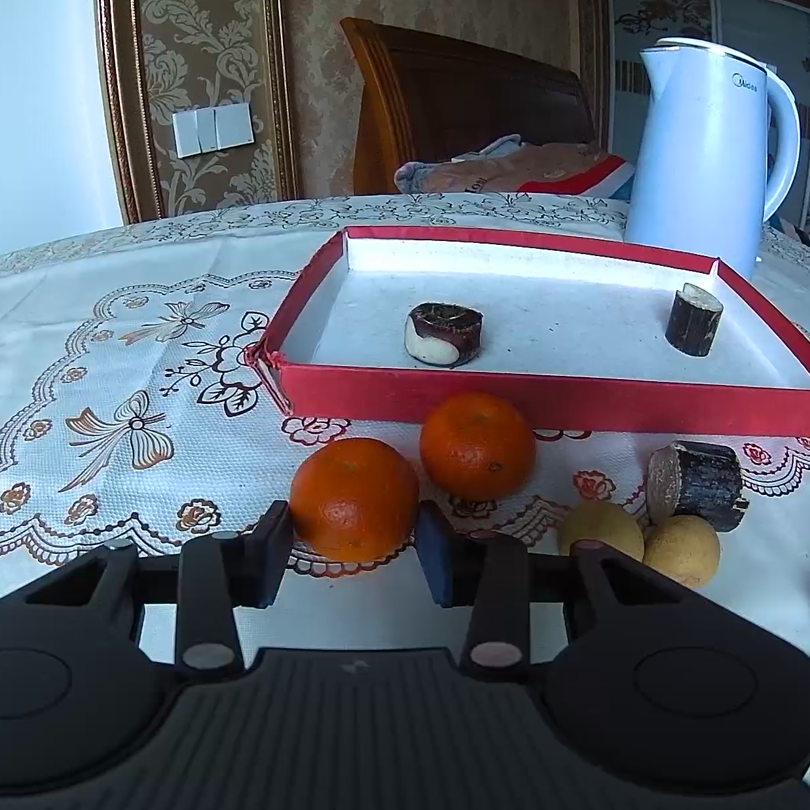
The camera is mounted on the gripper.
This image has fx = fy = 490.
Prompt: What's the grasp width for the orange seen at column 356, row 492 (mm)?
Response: 39

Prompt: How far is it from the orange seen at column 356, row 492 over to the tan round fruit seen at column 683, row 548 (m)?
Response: 0.110

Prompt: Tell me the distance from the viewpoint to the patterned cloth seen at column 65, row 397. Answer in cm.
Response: 25.1

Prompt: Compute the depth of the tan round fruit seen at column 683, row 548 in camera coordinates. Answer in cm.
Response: 12.8

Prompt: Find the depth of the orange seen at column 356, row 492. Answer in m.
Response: 0.141

